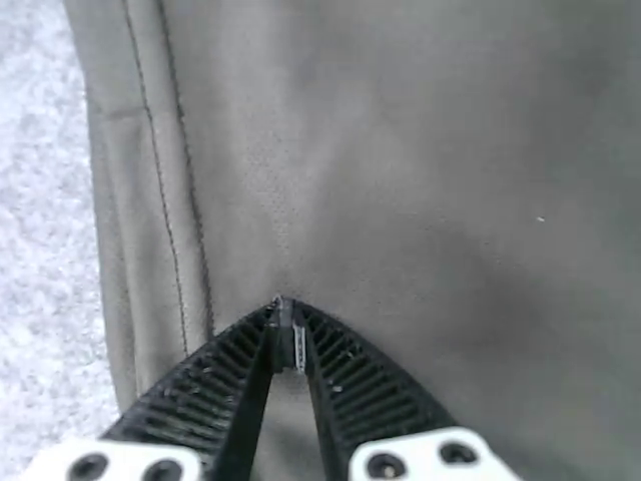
### So how far is the surface at x=65, y=325 from the surface at x=544, y=192? No need to be exact.
Approximately 138 mm

### So how far is the surface at x=350, y=161 from the surface at x=578, y=129? No need to be exact.
Approximately 64 mm

### So how far is the surface at x=338, y=197 from the surface at x=616, y=144? No need to be exact.
Approximately 79 mm

### Of the surface at x=616, y=144 and the surface at x=368, y=401, which lies nearer to the camera?
The surface at x=368, y=401

### Report the depth value at the surface at x=65, y=325. No need to be exact.
Approximately 123 mm

### Say the depth of the surface at x=578, y=129. No need to be exact.
Approximately 127 mm

